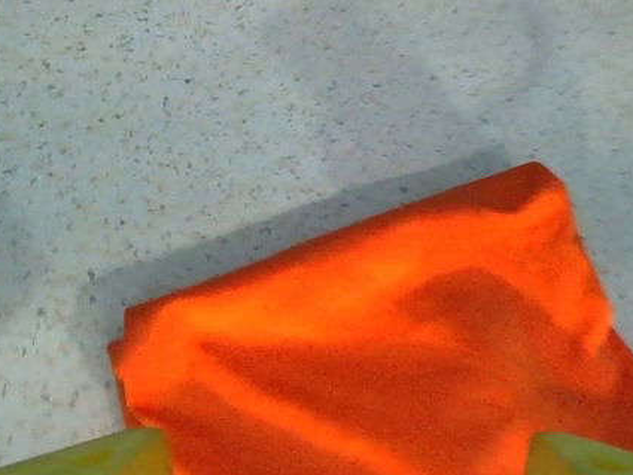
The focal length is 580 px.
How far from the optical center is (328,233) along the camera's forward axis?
279 mm

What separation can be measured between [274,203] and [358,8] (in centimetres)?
15.0

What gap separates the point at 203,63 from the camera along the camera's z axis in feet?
1.083

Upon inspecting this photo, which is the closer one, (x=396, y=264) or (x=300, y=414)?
(x=300, y=414)

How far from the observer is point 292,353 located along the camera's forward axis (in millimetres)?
250

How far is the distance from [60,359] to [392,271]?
0.154 meters

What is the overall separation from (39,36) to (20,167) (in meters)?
0.079

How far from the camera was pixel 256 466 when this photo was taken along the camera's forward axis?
8.97 inches

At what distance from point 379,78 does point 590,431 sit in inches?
8.94

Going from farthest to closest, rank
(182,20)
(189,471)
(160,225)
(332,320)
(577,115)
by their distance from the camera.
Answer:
(577,115) > (182,20) > (160,225) > (332,320) > (189,471)

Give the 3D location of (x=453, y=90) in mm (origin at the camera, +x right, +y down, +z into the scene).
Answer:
(86, -92, 362)

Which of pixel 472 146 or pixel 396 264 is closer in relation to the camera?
pixel 396 264

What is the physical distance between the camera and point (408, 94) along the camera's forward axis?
35.3 cm

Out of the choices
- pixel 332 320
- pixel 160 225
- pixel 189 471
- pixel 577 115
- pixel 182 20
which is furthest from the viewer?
pixel 577 115

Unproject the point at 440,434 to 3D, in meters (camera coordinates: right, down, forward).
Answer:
(0.052, 0.083, 0.242)

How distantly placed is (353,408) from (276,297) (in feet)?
0.190

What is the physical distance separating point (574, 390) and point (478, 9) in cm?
25.9

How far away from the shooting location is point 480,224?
281 millimetres

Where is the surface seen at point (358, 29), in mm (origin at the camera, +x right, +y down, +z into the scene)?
(26, -130, 364)

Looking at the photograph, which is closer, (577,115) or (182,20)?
(182,20)

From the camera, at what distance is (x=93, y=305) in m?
0.269

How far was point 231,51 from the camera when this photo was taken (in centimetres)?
33.7

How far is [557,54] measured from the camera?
394 mm
